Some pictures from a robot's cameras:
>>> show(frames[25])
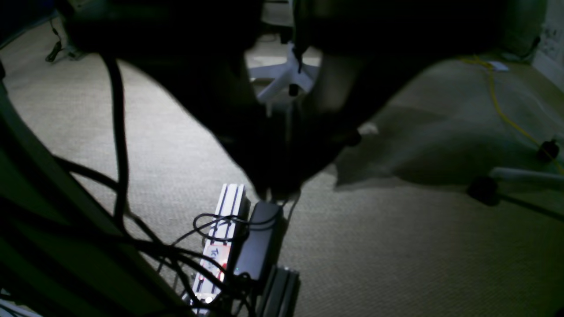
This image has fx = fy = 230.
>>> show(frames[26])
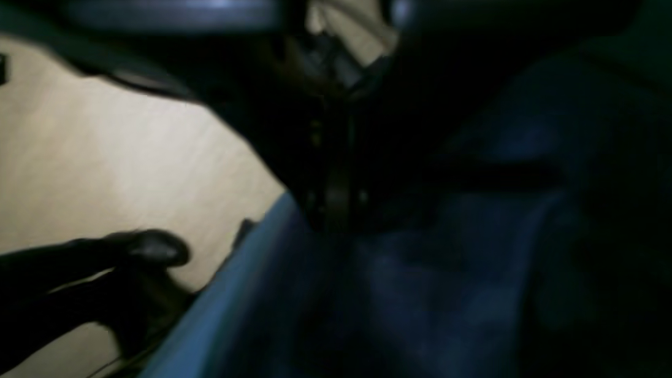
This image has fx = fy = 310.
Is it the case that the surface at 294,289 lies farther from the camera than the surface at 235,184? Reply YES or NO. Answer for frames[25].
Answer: NO
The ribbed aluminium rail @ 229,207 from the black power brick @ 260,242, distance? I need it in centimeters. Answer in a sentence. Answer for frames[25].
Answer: The distance of the ribbed aluminium rail @ 229,207 from the black power brick @ 260,242 is about 13.4 cm.
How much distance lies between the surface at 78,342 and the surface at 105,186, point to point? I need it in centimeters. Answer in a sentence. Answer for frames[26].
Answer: The 3D distance between the surface at 78,342 and the surface at 105,186 comes to 52.4 cm.
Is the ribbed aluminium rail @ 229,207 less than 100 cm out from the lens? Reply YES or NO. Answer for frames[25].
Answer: YES
